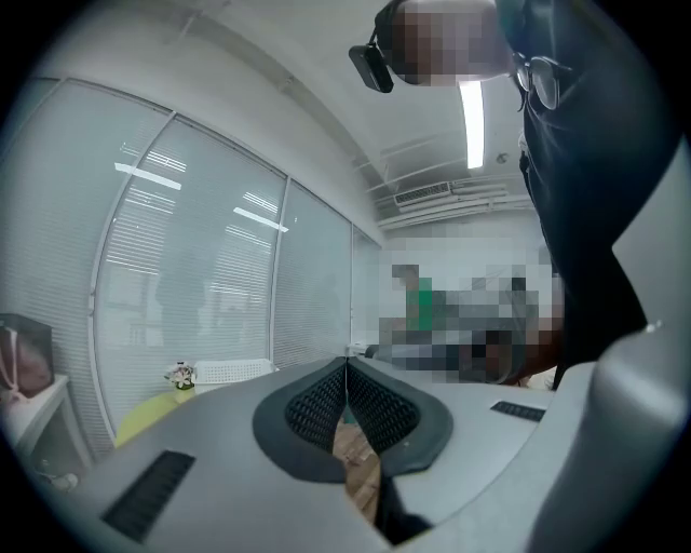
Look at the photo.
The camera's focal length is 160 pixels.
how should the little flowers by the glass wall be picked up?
gently, without crushing the petals
Need depth of the spot at pixel x=350, y=332 from the camera. Round it.
around 1.8 meters
Relative to the camera, is the spot at pixel x=402, y=231 farther off than the spot at pixel x=422, y=218?
yes
How much is the distance from the basket at pixel x=232, y=371 to the spot at pixel x=422, y=218? Round it.
around 2.9 meters
By how much does the camera's distance to the spot at pixel x=360, y=151 exceed its distance to the basket at pixel x=232, y=371? Round it.
around 1.4 meters
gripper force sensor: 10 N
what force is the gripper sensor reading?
the gripper force sensor reads 10 N.
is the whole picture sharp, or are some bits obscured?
some bits are obscured, since a few areas are heavily pixelated.
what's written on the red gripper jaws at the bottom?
the jaws are black and grey, not red
